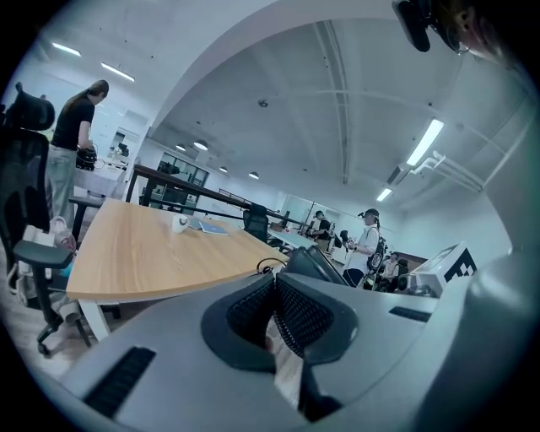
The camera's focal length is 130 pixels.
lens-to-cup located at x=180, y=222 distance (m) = 0.63
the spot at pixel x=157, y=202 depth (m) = 0.89
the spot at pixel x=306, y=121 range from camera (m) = 2.67
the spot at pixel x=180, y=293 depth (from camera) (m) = 0.31
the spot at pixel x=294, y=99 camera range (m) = 2.15
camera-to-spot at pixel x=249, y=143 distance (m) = 4.39
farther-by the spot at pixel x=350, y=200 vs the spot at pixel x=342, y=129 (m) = 2.41
